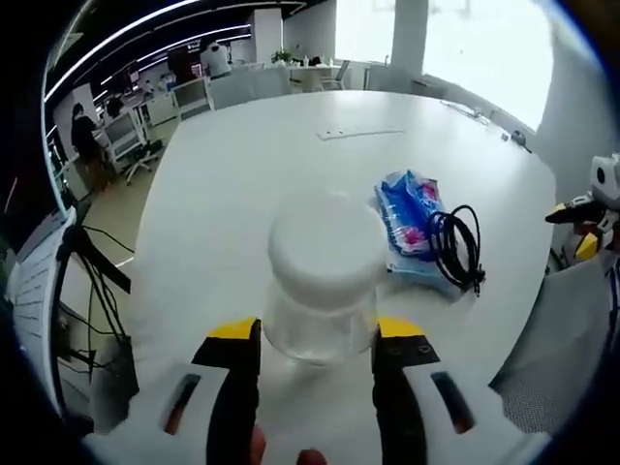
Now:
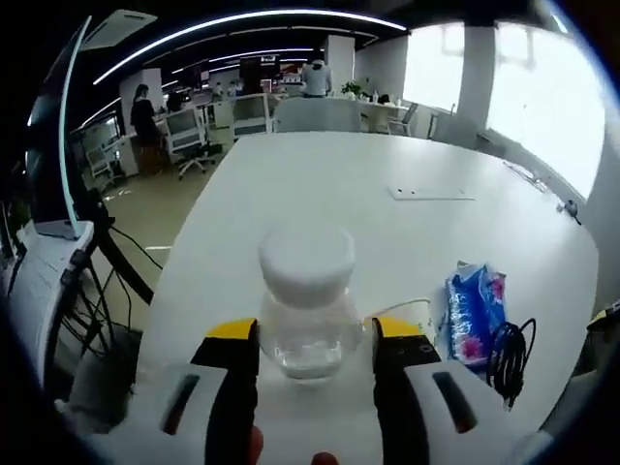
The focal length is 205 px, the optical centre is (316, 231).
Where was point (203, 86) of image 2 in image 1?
[134, 88]
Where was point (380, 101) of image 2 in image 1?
[311, 64]
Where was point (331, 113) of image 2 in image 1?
[262, 82]
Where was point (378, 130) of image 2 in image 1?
[312, 91]
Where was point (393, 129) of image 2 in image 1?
[327, 88]
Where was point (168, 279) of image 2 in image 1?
[142, 251]
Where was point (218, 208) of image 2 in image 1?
[172, 184]
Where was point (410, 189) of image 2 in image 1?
[338, 130]
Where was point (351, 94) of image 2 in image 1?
[280, 62]
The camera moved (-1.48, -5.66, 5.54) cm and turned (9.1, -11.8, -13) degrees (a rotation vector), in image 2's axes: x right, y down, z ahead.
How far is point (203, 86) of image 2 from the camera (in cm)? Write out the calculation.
In image 1: (134, 88)
Lens distortion: too large to triangulate
Estimated depth ≈ 228.0 cm
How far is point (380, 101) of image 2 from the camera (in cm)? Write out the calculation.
In image 1: (311, 64)
Lens distortion: too large to triangulate
Estimated depth ≈ 290.4 cm
